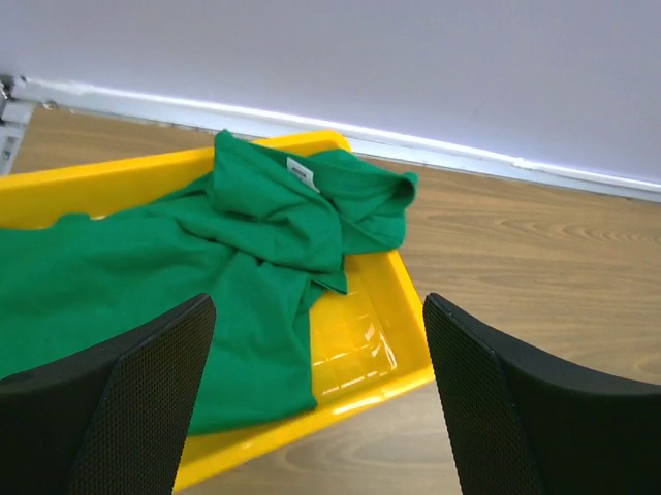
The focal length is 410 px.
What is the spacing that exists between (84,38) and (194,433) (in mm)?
370

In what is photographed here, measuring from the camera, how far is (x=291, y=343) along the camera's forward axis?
0.32 metres

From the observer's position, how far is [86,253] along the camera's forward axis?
30.2cm

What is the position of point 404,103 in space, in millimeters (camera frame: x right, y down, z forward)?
(81, -172, 462)

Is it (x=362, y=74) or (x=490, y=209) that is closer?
(x=362, y=74)

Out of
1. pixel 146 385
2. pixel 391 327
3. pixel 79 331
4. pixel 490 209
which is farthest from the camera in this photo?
pixel 490 209

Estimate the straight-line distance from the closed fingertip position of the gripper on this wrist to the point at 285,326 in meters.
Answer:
0.18

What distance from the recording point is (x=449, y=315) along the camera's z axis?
0.394 ft

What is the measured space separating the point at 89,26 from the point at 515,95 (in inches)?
17.25

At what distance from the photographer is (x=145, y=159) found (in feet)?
1.07

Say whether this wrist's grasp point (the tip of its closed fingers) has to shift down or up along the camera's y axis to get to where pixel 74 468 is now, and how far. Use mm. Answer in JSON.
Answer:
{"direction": "down", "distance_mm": 23}

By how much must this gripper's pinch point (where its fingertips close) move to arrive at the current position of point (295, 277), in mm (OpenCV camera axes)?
(-25, 4, 184)

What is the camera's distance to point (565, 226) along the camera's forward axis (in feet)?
1.69

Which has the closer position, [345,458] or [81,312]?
[81,312]

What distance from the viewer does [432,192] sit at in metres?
0.48

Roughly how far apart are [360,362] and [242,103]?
0.31 metres

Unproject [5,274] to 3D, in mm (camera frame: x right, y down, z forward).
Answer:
(-243, 16, 296)

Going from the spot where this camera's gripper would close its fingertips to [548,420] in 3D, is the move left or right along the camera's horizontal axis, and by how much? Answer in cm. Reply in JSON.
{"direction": "right", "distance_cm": 4.1}

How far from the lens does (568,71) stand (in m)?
0.42

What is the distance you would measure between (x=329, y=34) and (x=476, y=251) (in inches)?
10.85

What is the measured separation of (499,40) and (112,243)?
0.39m

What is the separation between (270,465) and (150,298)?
163mm

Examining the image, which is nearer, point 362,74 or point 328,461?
point 328,461

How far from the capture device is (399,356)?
1.191 ft

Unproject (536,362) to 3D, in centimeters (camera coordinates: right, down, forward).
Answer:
(4.2, 2.3, 8.3)

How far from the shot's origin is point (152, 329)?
0.11 meters

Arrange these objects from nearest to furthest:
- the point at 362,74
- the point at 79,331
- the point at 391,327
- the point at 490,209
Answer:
the point at 79,331 → the point at 391,327 → the point at 362,74 → the point at 490,209
